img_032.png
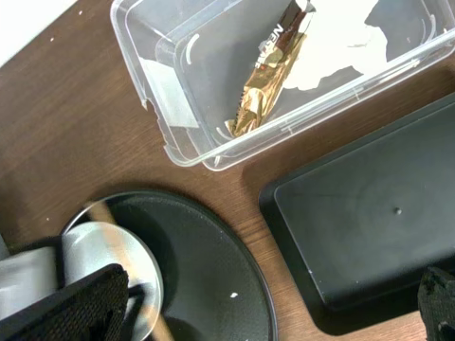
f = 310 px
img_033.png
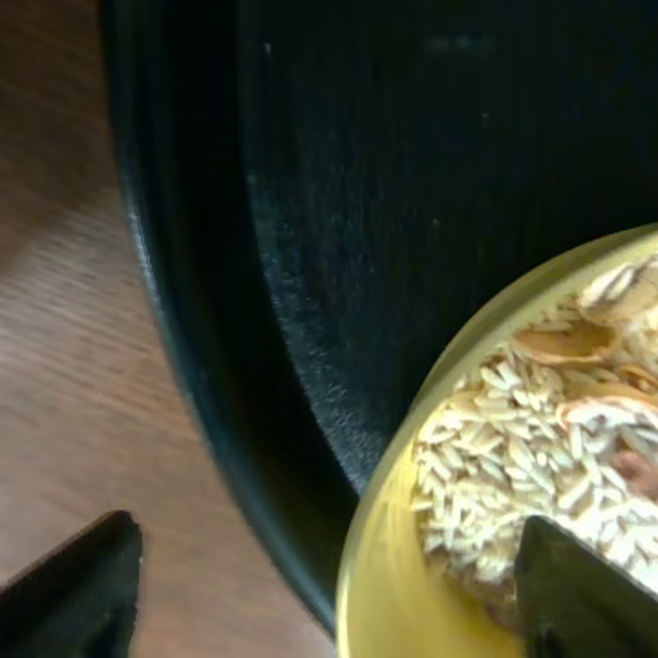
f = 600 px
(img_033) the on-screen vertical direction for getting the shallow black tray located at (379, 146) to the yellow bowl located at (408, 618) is down
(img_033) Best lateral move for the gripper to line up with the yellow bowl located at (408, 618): right.
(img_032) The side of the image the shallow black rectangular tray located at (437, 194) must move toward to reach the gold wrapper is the left.
